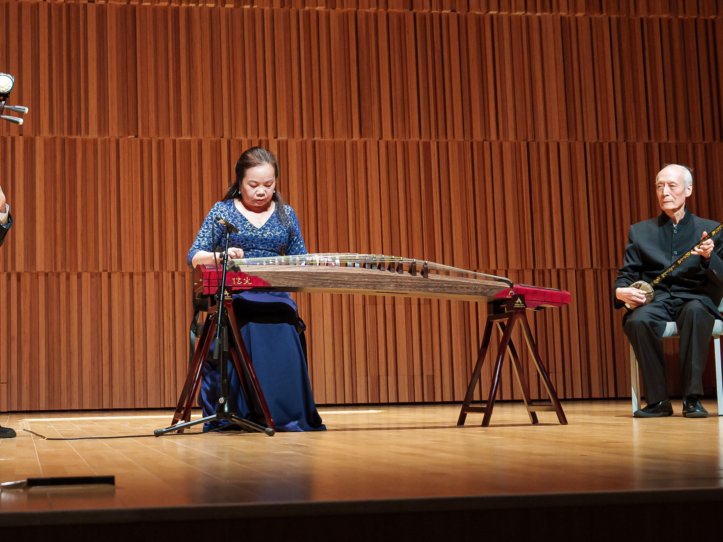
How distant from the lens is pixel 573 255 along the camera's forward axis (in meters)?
6.49

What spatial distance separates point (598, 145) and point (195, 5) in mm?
2765

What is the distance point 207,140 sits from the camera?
6.06 meters

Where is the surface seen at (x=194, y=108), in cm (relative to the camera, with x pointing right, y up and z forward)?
(-104, 102, 607)

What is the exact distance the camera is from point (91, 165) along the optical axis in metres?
5.89

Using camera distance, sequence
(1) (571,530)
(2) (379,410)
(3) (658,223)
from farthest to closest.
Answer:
(2) (379,410), (3) (658,223), (1) (571,530)

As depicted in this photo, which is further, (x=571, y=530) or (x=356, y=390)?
(x=356, y=390)

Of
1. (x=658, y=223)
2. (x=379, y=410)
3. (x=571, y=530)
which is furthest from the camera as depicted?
(x=379, y=410)

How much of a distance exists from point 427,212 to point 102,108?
7.00ft

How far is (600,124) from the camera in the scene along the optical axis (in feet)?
21.6

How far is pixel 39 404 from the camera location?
18.8ft

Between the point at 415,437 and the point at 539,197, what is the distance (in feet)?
12.0

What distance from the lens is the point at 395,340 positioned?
20.5ft

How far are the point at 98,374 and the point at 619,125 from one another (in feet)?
12.2

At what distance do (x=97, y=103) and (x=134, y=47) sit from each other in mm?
425

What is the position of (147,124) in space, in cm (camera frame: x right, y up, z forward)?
(-132, 91, 600)

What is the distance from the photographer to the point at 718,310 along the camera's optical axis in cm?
451

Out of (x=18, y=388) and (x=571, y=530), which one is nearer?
(x=571, y=530)

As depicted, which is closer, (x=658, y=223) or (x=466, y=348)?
(x=658, y=223)

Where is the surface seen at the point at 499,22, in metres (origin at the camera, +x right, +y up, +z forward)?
(0.90, 1.63, 6.55)

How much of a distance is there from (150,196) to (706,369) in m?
3.63

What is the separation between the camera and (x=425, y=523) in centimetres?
147

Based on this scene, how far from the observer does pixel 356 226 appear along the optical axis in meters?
6.24
